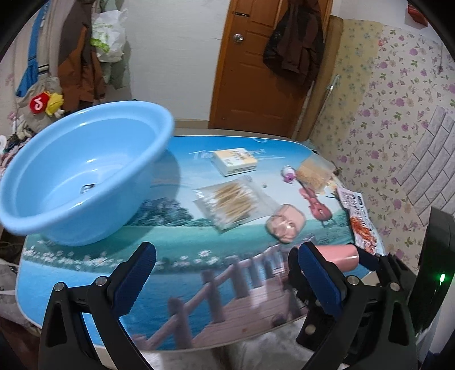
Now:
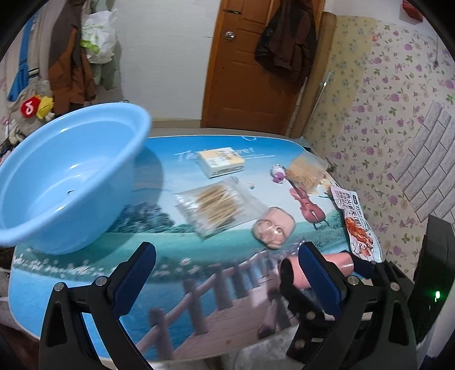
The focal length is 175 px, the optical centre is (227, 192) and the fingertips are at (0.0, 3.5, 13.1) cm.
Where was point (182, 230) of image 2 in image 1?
[201, 223]
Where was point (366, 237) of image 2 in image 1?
[371, 236]
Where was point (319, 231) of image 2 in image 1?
[326, 229]
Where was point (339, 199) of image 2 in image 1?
[345, 200]
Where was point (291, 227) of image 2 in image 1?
[301, 223]
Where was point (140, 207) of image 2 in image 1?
[158, 201]
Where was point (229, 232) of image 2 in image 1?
[245, 227]
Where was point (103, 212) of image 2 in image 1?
[124, 207]
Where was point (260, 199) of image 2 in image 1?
[272, 197]
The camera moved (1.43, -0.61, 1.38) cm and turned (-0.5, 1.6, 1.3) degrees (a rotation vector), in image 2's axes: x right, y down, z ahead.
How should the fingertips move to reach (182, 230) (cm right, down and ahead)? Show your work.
Match in image 1: (201, 223)
Lens distortion: small
Without the rotation = (201, 223) rotated by (0.5, -1.6, -1.3) degrees = (197, 222)
Disparity in x = 197 - 182 = 15 px
Pixels from centre = 197 - 227 = -30 px
Depth = (focal length * move right - pixels from centre * move ahead) / disparity = (175 * 1.43 - (-30) * 1.38) / 15 = (250.25 - (-41.4)) / 15 = 291.65 / 15 = 19.4 cm
Right of the camera = (x - centre x) * depth / focal length = (182 - 227) * 19.4 / 175 = -5.0 cm
Down from the camera = (y - centre y) * depth / focal length = (230 - 192) * 19.4 / 175 = 4.2 cm
From the fingertips = (right, down, depth) - fingertips = (-5.0, 4.2, 19.4) - (0.0, 3.5, 13.1) = (-5.0, 0.7, 6.3) cm
Between the fingers? no
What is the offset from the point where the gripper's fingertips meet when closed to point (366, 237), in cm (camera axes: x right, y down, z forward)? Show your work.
Match in image 1: (371, 236)
Lens distortion: too large to triangulate
Depth ≈ 21.0 cm
Right of the camera ≈ 22.8 cm
Down from the camera ≈ 7.3 cm
From the fingertips = (right, down, depth) - fingertips = (22.8, 7.3, 21.0) - (0.0, 3.5, 13.1) = (22.8, 3.8, 7.9) cm
Between the fingers? no
